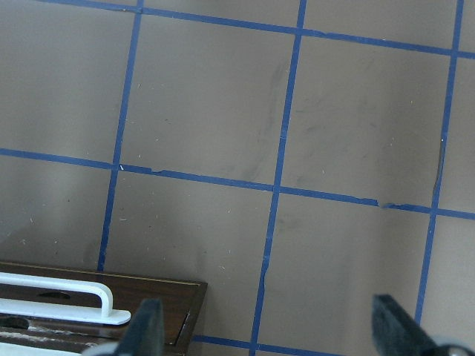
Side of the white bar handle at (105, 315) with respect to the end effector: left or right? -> left
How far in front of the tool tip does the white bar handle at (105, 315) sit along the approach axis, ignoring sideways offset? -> roughly 7.0 inches
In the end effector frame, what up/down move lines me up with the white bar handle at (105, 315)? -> down: 3.9 inches
